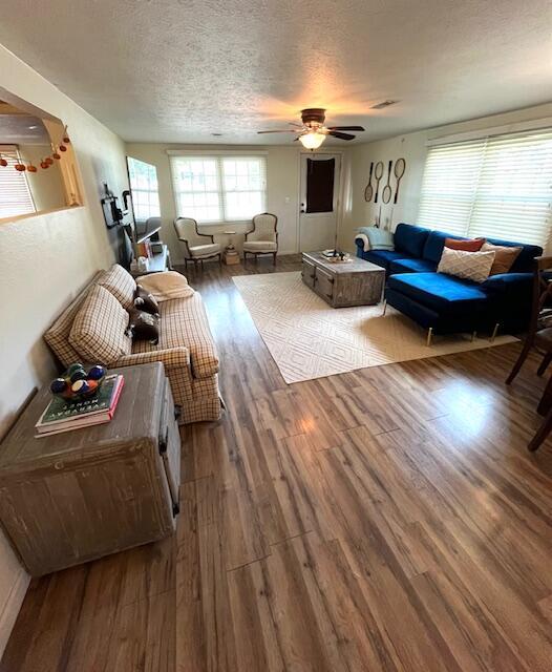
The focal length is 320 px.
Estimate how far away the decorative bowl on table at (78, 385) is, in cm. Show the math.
Edge pixels: (52, 382), (102, 382)
True size: about 22.1 cm
Size in pixels = 102 - 52 = 50 px
Depth = focal length * true size / size in pixels = 320 * 22.1 / 50 = 141.4 cm
